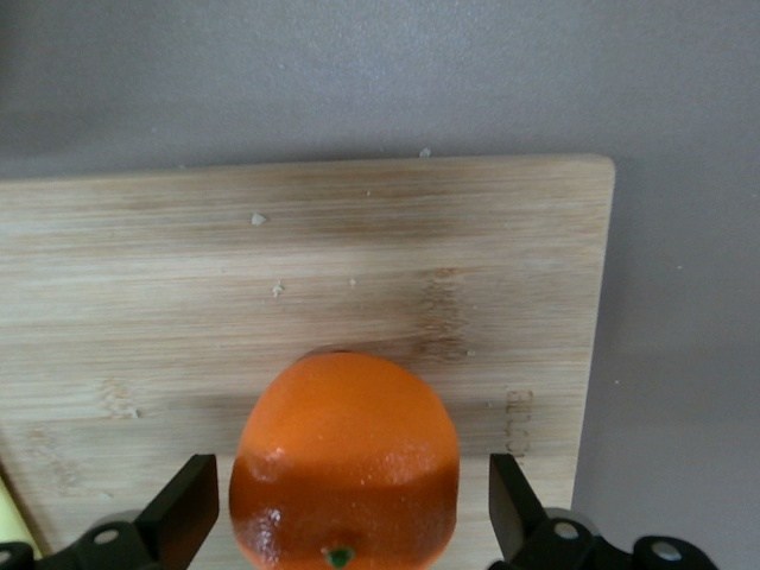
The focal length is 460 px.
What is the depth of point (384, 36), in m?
0.143
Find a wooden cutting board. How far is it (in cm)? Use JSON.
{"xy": [154, 308], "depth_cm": 16.1}
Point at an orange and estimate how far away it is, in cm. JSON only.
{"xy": [347, 468], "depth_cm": 12.1}
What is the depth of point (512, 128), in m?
0.153
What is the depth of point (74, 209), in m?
0.149
